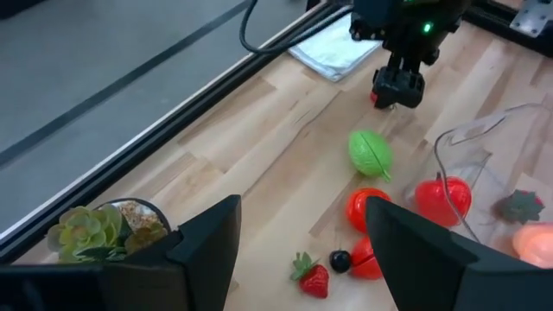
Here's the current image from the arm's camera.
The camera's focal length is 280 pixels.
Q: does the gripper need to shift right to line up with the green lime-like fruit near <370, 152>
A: Yes
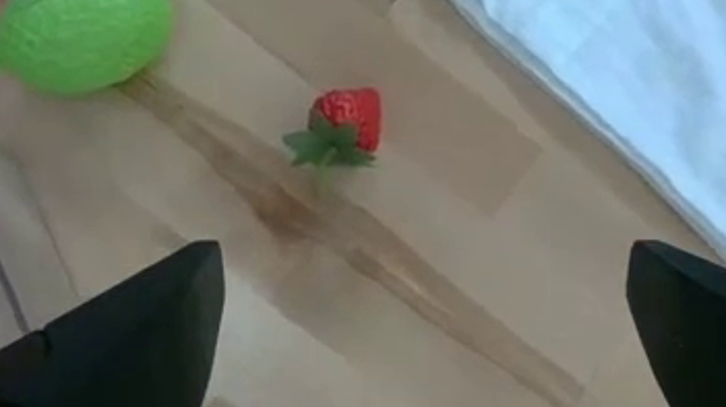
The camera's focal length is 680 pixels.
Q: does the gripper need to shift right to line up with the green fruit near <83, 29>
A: No
